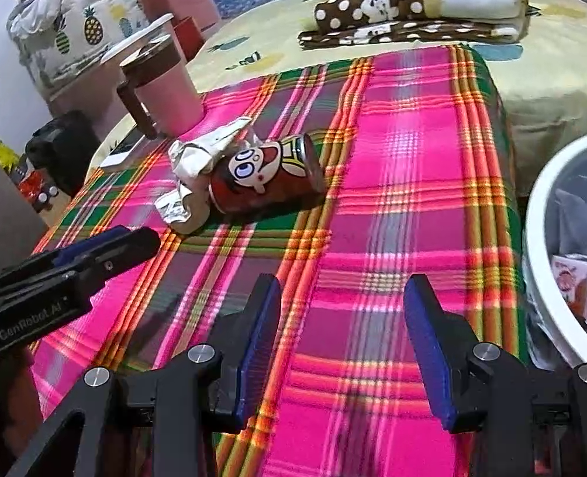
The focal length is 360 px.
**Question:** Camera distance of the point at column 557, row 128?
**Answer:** 15.7 in.

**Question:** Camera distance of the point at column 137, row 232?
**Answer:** 7.6 in.

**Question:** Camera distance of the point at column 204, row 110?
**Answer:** 20.4 in.

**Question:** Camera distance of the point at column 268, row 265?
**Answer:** 10.3 in.

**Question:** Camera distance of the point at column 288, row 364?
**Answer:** 8.0 in.

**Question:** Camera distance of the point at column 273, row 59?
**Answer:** 30.9 in.

